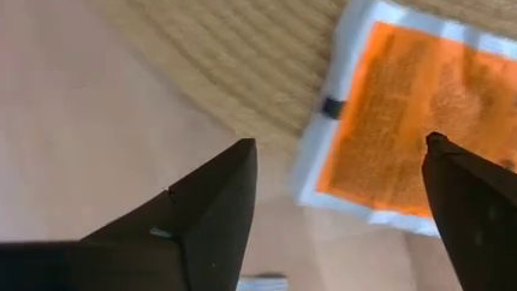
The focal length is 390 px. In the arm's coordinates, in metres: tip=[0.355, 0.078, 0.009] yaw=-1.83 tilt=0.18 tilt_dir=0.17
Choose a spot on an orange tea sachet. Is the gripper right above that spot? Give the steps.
Orange tea sachet: pixel (439, 125)
Going straight down, the gripper lands at: (346, 146)
Error right in the picture ≈ 0.027 m
Error up in the picture ≈ 0.007 m
Picture right, in the arm's axes = (cos(yaw), sin(yaw)) = (cos(-1.83), sin(-1.83)) = (-0.256, -0.967)
Picture up, in the arm's axes = (-sin(yaw), cos(yaw)) = (0.967, -0.256)
Move = error right × picture right + error up × picture up = 0.027 × (-0.256, -0.967) + 0.007 × (0.967, -0.256) = (0.000, -0.028) m
Goal = tip + move = (0.355, 0.078) + (0.000, -0.028) = (0.355, 0.050) m
Distance to move = √(0.000² + (-0.028)²) = 0.028 m
Lined up (within 0.02 m)? 0.028 ≥ 0.02, so no
